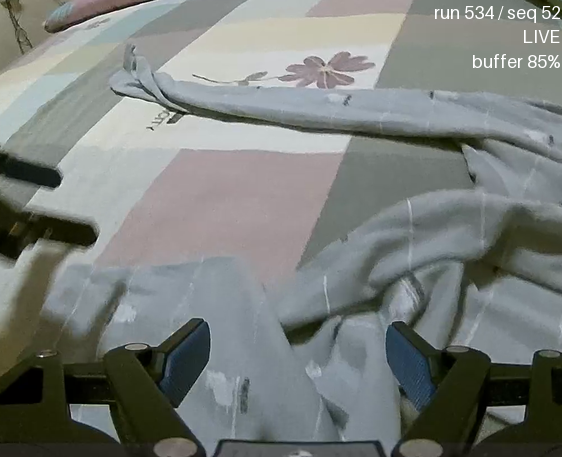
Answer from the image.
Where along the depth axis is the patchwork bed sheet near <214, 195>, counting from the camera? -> roughly 35.0 centimeters
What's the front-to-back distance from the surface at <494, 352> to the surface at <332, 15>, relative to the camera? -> roughly 41.8 centimeters
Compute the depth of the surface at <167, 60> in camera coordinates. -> roughly 61.6 centimeters
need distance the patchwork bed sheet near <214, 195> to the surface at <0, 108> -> roughly 72.4 centimeters
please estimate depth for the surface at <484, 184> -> roughly 27.4 centimeters
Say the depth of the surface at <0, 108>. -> roughly 73.9 centimeters
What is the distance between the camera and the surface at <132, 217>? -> roughly 35.5 centimeters
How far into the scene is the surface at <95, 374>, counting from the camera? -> roughly 8.4 centimeters
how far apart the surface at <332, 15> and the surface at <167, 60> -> roughly 27.6 centimeters
